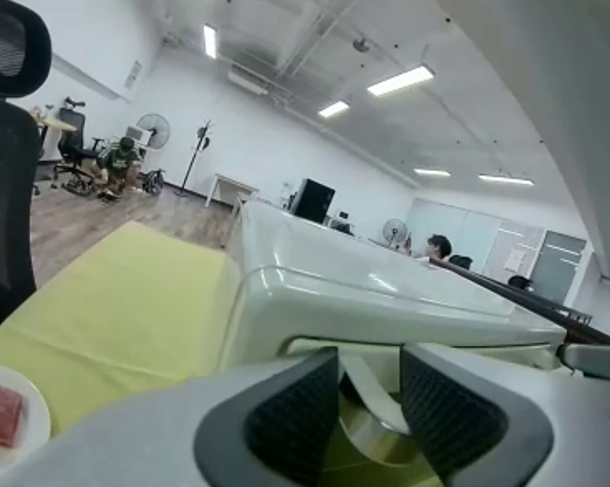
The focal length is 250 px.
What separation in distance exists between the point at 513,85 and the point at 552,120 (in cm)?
44.1

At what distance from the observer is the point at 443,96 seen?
3.192 metres

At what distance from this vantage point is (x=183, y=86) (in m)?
4.736

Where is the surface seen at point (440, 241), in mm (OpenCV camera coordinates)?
(1372, -13, 2306)

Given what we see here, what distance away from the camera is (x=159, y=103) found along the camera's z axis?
467.3 cm

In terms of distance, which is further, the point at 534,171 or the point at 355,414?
the point at 534,171

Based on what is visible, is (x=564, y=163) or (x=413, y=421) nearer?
(x=413, y=421)

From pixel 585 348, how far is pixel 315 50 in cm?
497.1

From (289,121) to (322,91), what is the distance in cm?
106.8

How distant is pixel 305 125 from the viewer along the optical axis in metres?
5.708

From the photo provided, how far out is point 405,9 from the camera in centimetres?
205.7

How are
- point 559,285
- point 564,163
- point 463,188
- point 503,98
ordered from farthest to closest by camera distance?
point 463,188, point 559,285, point 503,98, point 564,163

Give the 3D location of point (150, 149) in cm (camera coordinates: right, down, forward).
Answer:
(-325.2, -182.3, 480.7)

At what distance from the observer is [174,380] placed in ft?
1.136

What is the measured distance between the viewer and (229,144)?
17.729 ft

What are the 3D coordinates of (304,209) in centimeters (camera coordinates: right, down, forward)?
(-1.7, -41.8, 310.3)

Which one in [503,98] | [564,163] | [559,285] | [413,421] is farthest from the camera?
[559,285]

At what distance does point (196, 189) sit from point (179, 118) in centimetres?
154.0

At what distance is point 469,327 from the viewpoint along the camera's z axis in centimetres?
13.2

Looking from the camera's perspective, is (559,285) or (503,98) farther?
(559,285)

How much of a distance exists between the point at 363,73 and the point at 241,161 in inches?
126.58

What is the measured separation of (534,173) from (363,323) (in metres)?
5.430

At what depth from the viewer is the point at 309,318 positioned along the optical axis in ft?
0.384
